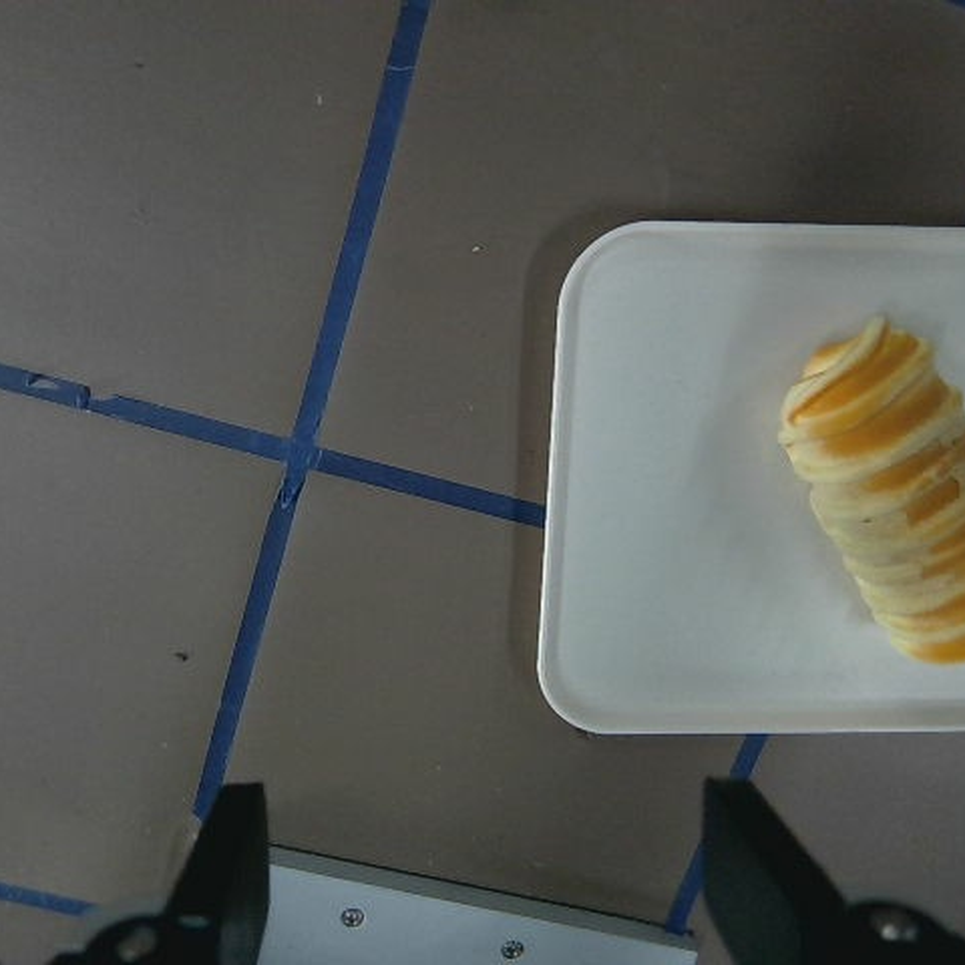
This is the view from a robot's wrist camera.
1. I need the approach-axis distance from the fingertips to the cream-white rectangular tray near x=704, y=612. No need to be exact. Reply in plain English.
The cream-white rectangular tray is 248 mm ahead.
2. Looking at the gripper, is the cream-white rectangular tray off to its left or its right? Reply in plain English.
I'd say right.
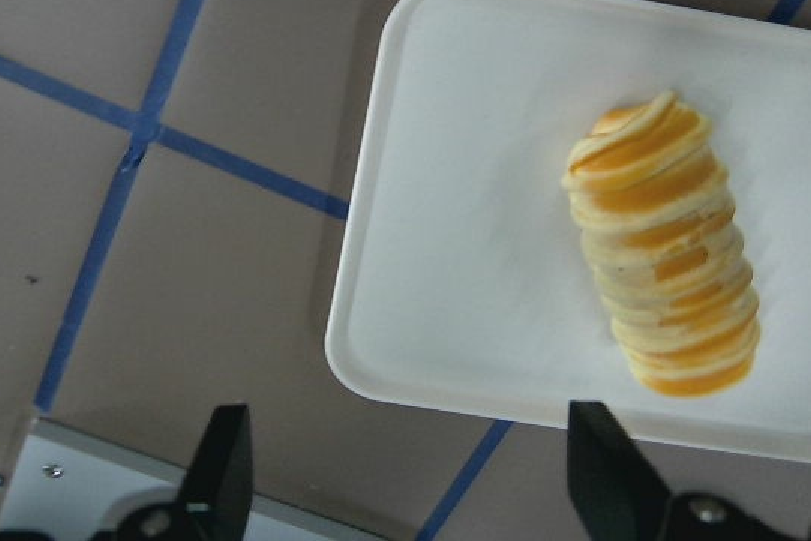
3. I need the approach-axis distance from the fingertips to the cream-white rectangular tray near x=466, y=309. No need to be exact. Reply in plain English.
The cream-white rectangular tray is 192 mm ahead.
4. Looking at the gripper, is the cream-white rectangular tray off to its left or its right? Reply in plain English.
I'd say right.
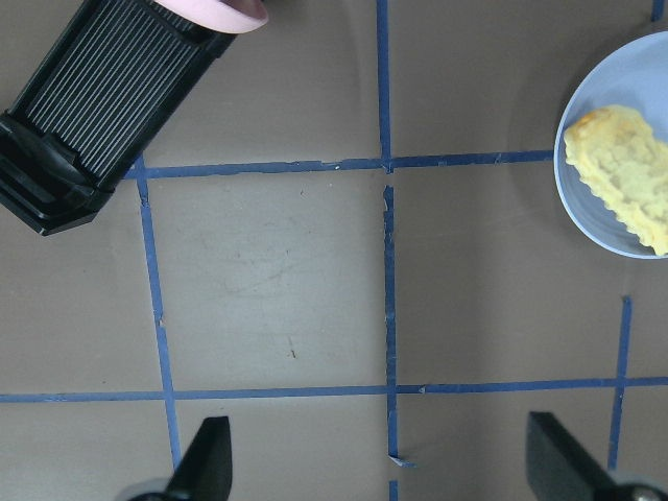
5. I need the approach-axis distance from the fingertips to the bread. No need to be exact. Reply in plain English.
The bread is 270 mm ahead.
6. Looking at the gripper, is the bread off to its left or its right? Reply in plain English.
I'd say right.
